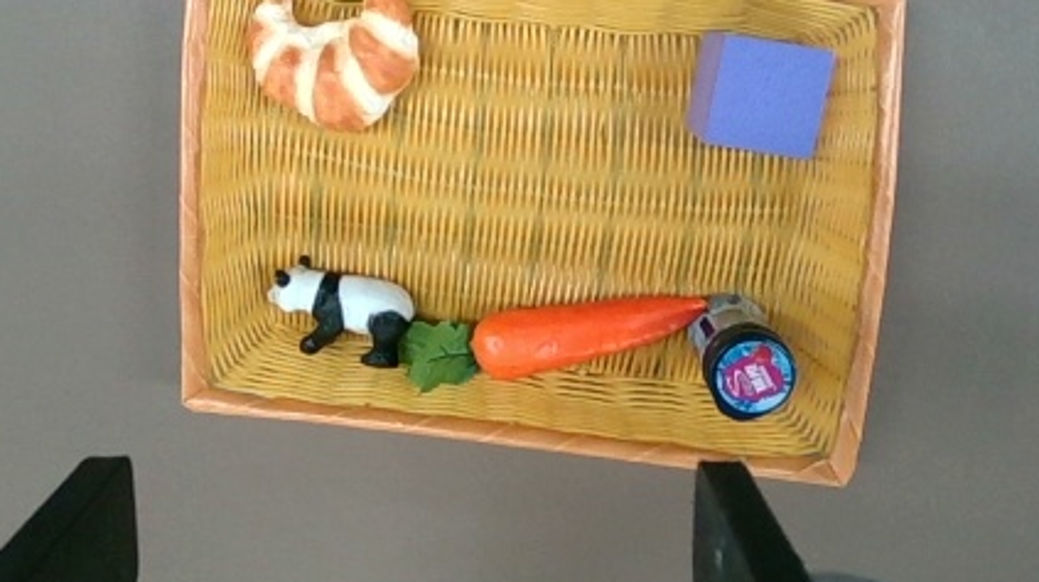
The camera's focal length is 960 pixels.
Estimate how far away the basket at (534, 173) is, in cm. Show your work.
Real size: about 39.9 cm
Opposite edges: (182, 161), (888, 237)
Size in pixels = sqrt((888 - 182)^2 + (237 - 161)^2) = 710 px
Depth = focal length * real size / size in pixels = 960 * 39.9 / 710 = 53.9 cm
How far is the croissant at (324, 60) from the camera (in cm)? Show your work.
Real size: about 9.5 cm
Opposite edges: (255, 71), (416, 46)
Size in pixels = sqrt((416 - 255)^2 + (71 - 46)^2) = 163 px
Depth = focal length * real size / size in pixels = 960 * 9.5 / 163 = 56.0 cm
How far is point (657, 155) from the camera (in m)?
0.59
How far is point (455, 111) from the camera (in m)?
0.59
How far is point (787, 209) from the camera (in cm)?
58.2
